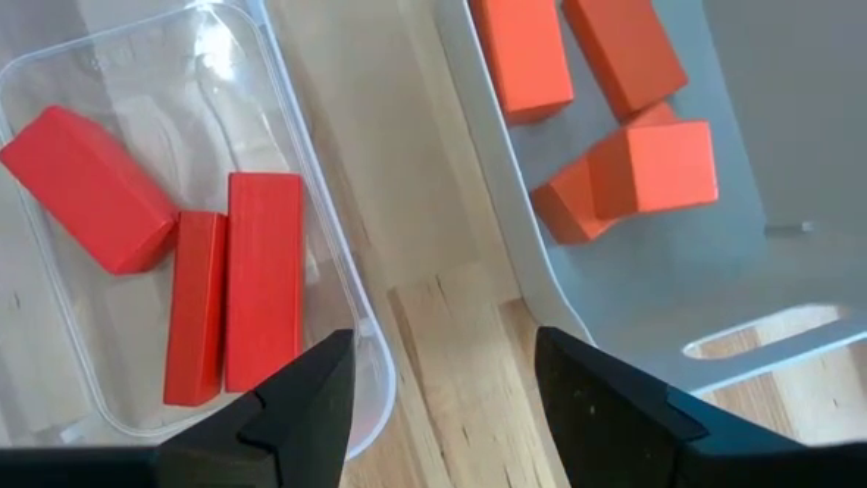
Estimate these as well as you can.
* **lateral and vertical gripper move to the orange block seen at 620,34:** 84 mm to the right, 78 mm up
* **fingertips to the orange block seen at 620,34 along approach axis:** 135 mm
